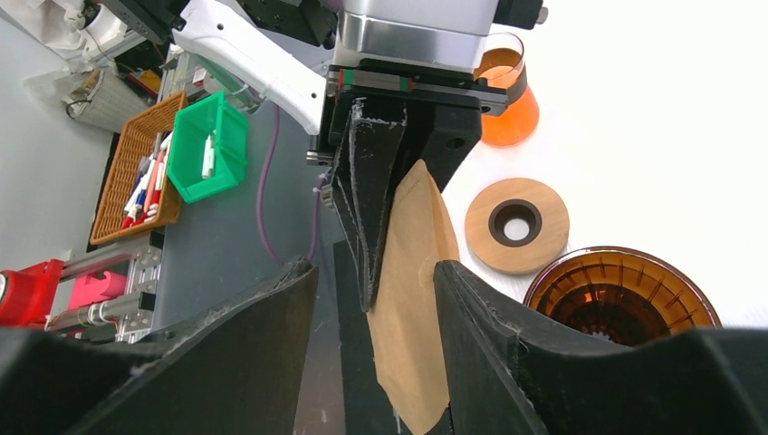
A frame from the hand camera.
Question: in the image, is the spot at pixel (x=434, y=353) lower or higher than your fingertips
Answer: The spot at pixel (x=434, y=353) is lower in the image.

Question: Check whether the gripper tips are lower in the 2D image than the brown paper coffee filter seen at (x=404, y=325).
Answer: No.

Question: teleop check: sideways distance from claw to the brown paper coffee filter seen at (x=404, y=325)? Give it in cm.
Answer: Roughly 1.4 cm to the right.

